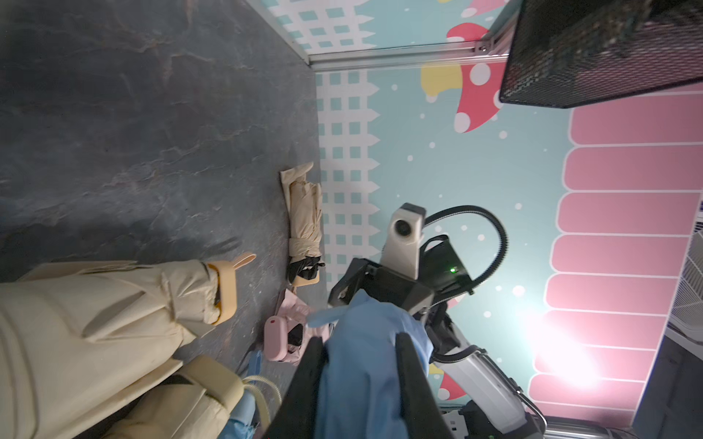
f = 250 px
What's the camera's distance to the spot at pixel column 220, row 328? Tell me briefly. Approximately 269 mm.
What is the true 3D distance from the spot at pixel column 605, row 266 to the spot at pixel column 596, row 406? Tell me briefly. Somewhere around 424 mm.
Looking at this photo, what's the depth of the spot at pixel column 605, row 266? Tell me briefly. Close to 641 mm.
